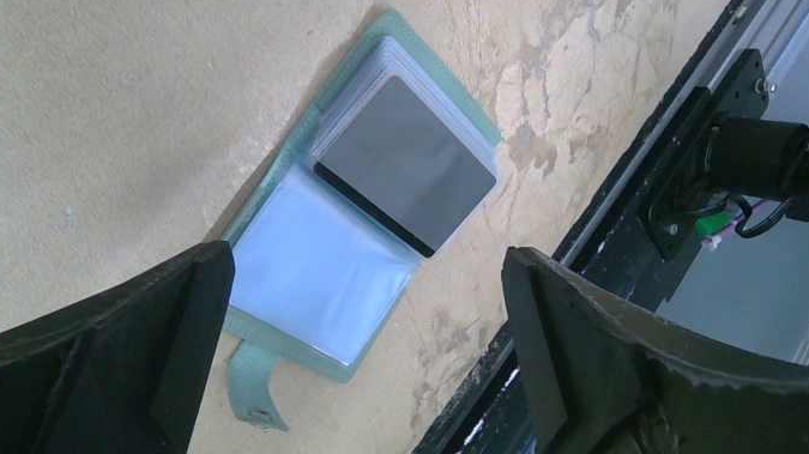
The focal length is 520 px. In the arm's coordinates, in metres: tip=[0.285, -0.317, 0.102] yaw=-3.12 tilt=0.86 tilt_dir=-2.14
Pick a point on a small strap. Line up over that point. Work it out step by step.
Small strap: at (253, 361)
Going straight down, the gripper lands at: (266, 200)
Offset right in the image ≈ -0.006 m
Offset up in the image ≈ -0.076 m
Image right, in the arm's axes = (cos(yaw), sin(yaw)) = (cos(-3.12), sin(-3.12)) = (-1.000, -0.022)
Image up, in the arm's axes = (-sin(yaw), cos(yaw)) = (0.022, -1.000)
Move = offset right × image right + offset up × image up = -0.006 × (-1.000, -0.022) + (-0.076) × (0.022, -1.000) = (0.004, 0.076) m
New position = tip + move = (0.285, -0.317) + (0.004, 0.076) = (0.289, -0.241) m
Distance to move = √(0.004² + 0.076²) = 0.076 m
Lined up to begin with (within 0.02 m)? 0.076 ≥ 0.02, so no
